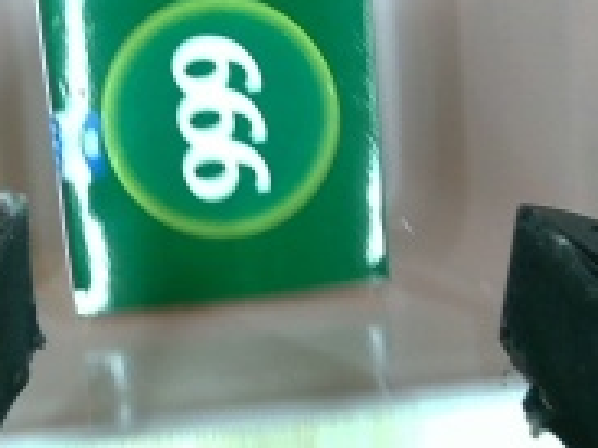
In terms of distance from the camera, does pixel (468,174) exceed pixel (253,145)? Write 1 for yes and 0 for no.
1
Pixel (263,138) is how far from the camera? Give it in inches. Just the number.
6.6
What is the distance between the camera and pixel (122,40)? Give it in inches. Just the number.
6.2
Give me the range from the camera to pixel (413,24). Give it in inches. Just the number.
9.8
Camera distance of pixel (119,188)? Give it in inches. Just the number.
6.4
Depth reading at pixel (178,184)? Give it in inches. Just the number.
6.5
